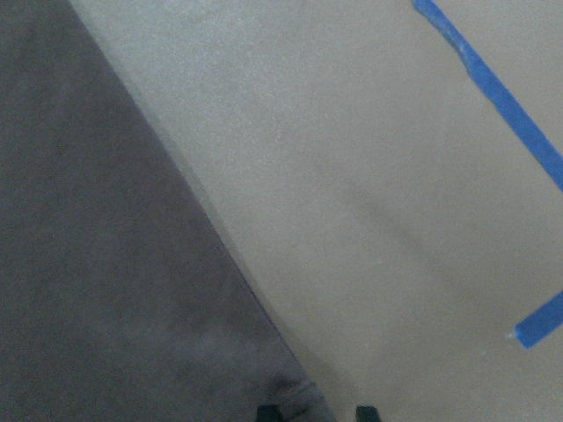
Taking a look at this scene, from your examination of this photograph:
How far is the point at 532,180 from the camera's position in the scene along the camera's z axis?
0.178m

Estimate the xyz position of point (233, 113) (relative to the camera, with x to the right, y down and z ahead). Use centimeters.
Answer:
(-2.2, -4.4, 18.5)

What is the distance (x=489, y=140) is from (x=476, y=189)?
0.024 m

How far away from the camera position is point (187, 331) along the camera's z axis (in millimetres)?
166

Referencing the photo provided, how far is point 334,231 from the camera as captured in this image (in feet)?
0.572

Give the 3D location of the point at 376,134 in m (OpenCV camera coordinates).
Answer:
(0.042, -0.034, 0.182)

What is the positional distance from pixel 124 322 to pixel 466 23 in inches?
8.07

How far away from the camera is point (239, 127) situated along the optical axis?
0.602 ft

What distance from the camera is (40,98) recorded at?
0.186 metres

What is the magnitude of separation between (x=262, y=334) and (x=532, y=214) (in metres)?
0.126

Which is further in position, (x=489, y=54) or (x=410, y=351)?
(x=489, y=54)

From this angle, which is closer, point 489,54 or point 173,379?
point 173,379

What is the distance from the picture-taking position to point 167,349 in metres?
0.164

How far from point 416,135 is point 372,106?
0.024m

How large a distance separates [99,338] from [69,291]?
24mm

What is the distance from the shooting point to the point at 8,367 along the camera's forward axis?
0.537 ft

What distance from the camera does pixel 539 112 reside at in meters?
0.184

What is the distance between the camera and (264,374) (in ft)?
0.532

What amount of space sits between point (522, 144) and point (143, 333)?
7.19 inches

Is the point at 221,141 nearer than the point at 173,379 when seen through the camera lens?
No

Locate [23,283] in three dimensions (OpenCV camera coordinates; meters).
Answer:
(-0.109, 0.031, 0.170)
